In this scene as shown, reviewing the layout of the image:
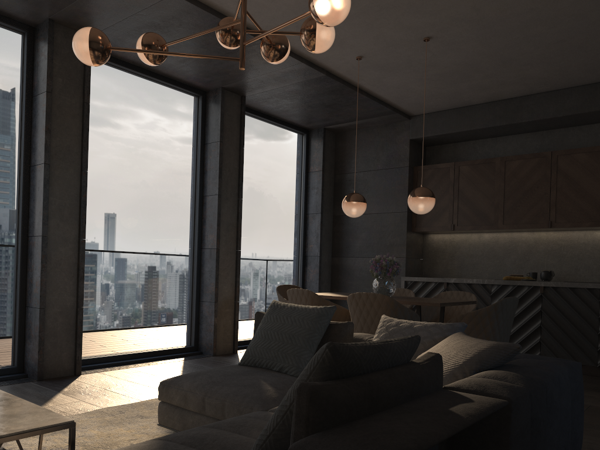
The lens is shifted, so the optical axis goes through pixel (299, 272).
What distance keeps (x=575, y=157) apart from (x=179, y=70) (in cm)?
434

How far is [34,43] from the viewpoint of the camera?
4.44m

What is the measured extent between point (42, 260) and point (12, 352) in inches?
33.5

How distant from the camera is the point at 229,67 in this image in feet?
17.0

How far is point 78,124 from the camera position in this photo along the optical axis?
453cm

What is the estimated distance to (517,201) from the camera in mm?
6040

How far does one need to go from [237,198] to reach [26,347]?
8.94 feet

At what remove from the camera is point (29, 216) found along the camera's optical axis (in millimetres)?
4435

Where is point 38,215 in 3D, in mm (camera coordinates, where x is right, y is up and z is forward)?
(-2189, 478, 4330)

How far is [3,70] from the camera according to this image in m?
4.30

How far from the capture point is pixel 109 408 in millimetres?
3459

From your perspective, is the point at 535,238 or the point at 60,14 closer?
the point at 60,14

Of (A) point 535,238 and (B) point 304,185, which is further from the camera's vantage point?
(B) point 304,185

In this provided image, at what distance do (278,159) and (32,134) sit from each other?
326 cm

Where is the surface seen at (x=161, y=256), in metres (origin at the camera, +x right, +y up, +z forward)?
(-1.49, 0.17, 5.56)

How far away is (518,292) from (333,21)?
4.40 meters

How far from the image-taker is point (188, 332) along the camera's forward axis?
5.87 metres

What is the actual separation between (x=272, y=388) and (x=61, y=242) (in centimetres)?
274

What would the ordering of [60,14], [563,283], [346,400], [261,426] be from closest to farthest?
[346,400] → [261,426] → [60,14] → [563,283]

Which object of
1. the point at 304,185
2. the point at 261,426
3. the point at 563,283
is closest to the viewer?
the point at 261,426

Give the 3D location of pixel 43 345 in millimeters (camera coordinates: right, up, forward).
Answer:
(-2142, -613, 4314)

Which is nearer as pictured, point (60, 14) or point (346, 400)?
point (346, 400)

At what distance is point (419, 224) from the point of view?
6811 millimetres
